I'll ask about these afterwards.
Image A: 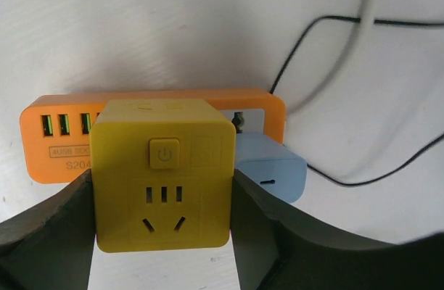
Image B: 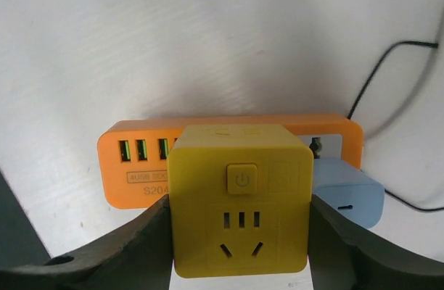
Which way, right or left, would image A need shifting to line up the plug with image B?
Right
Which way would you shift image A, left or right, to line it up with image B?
Right
